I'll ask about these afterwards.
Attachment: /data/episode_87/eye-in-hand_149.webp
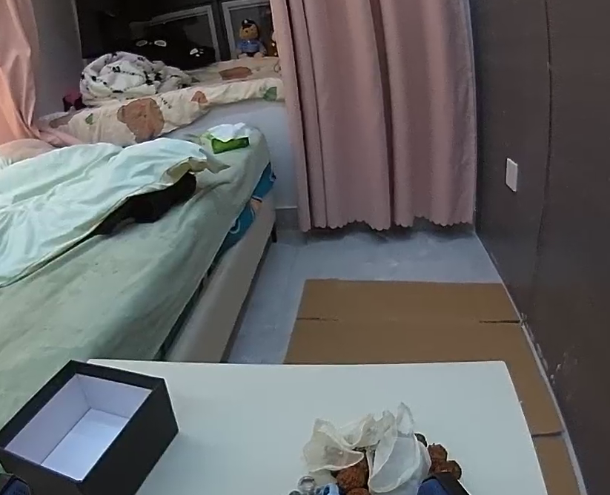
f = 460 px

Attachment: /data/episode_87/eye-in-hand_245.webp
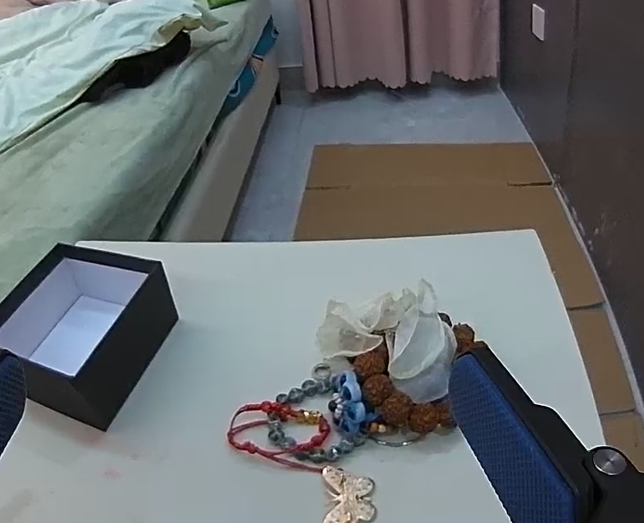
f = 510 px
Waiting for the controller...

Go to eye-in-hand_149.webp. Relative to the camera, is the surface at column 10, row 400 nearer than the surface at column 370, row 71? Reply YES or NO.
YES
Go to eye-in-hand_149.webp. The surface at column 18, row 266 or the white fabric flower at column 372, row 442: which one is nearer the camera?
The white fabric flower at column 372, row 442 is closer to the camera.
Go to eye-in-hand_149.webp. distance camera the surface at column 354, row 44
It's about 59.9 inches away.
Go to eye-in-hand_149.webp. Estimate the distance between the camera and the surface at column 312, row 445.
The camera is 12.0 inches from the surface at column 312, row 445.
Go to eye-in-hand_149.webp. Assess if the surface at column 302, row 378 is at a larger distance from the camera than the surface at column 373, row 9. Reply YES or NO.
NO
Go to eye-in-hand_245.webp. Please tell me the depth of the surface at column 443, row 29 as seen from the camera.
About 62.1 inches.
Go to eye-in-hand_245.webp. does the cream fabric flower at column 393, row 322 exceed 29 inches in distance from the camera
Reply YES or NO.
NO
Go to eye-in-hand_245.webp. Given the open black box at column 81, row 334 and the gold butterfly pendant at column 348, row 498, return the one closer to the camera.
Pretty sure it's the gold butterfly pendant.
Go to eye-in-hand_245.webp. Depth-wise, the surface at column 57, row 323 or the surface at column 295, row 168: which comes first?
The surface at column 57, row 323 is nearer.
